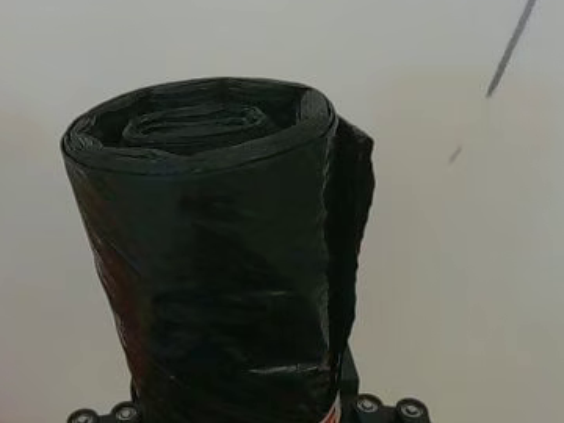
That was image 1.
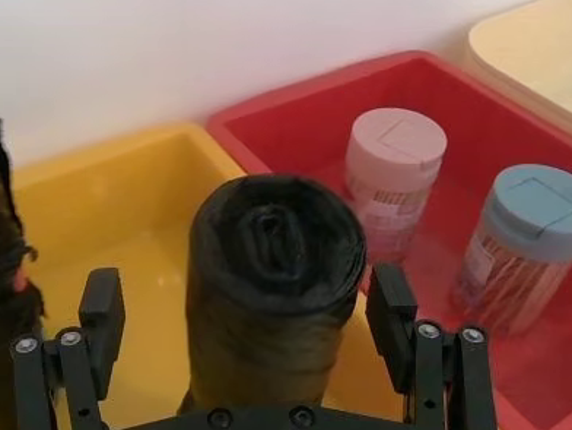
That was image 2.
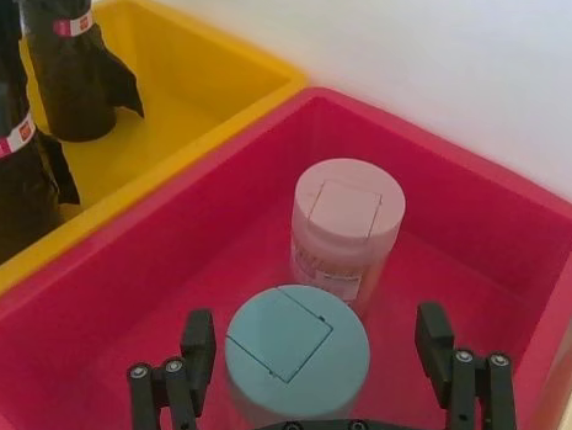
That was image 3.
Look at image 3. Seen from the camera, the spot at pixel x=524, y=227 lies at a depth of 25.0 cm.
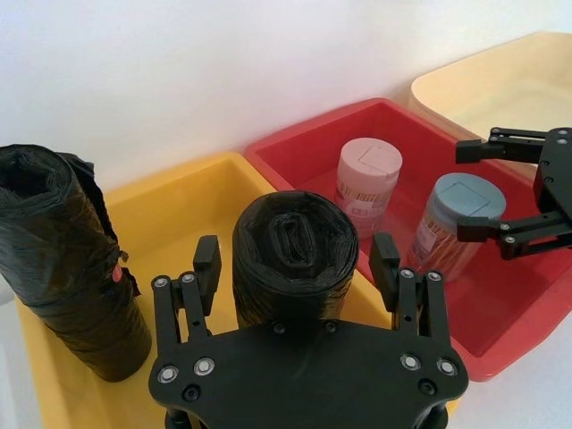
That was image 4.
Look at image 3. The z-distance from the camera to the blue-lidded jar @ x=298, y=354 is 16.0 cm.
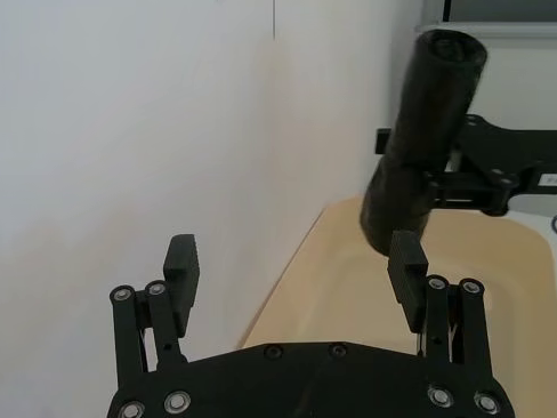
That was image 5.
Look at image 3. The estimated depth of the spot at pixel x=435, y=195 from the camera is 27.6 cm.
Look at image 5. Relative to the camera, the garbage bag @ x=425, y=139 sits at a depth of 25.0 cm.
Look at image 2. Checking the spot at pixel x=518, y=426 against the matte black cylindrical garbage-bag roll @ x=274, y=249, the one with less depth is the matte black cylindrical garbage-bag roll @ x=274, y=249.
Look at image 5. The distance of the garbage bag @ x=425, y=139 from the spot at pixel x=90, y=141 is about 17.7 cm.
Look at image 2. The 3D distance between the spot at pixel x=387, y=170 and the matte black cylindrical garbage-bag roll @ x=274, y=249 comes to 18.4 cm.
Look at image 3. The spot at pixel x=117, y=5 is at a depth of 36.2 cm.
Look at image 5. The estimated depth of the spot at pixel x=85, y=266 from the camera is 22.8 cm.
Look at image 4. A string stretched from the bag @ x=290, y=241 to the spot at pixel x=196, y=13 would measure 17.5 cm.
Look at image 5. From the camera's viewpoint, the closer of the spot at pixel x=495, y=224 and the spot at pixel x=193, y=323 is the spot at pixel x=193, y=323.
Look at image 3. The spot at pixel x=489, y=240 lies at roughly 26.9 cm from the camera.
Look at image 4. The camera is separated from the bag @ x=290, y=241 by 14.1 cm.
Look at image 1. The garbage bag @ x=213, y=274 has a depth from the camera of 9.7 cm.
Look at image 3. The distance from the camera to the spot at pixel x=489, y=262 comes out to 27.6 cm.
